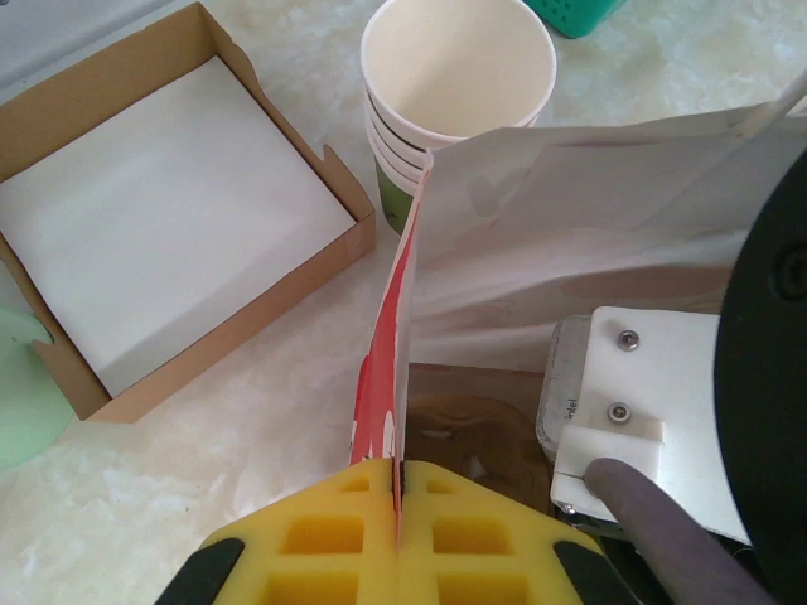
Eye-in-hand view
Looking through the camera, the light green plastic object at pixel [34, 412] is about 29.1cm away.
